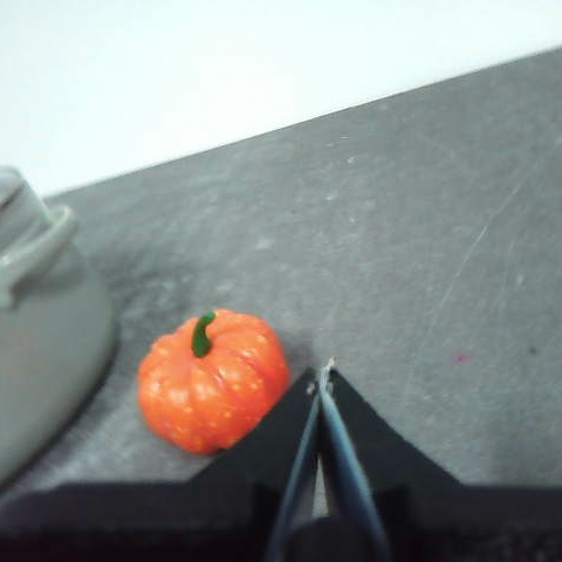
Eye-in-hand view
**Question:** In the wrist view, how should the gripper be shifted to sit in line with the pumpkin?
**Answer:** Move the gripper 5.4 cm to the left and 7.2 cm down.

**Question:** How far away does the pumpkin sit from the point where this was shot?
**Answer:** Its depth is about 26.5 cm.

